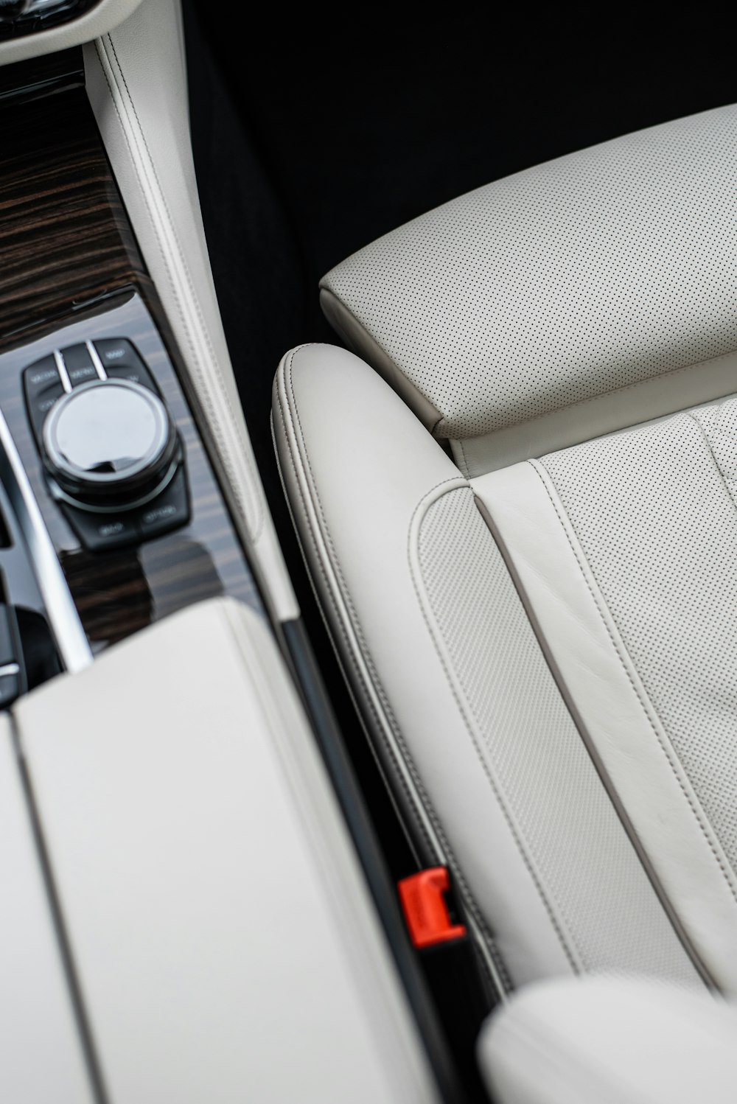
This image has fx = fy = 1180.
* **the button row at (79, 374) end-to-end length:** 5.2 cm
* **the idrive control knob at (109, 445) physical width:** 5.6 cm
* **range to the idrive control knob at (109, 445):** 48.4 cm
